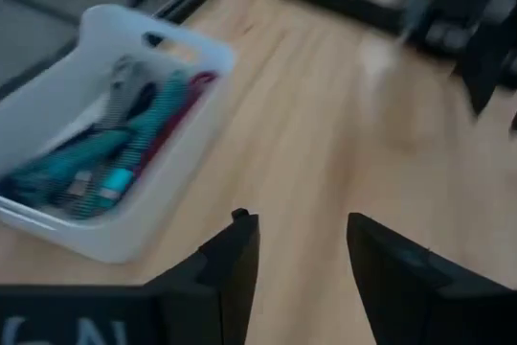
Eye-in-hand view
Query: Is it a move to the right to line the TCP up with the white bin near (20, 125)?
Result: no
Query: I need the approach-axis distance from the fingertips to the white bin near (20, 125). I need it in centimeters.
Result: 13.8
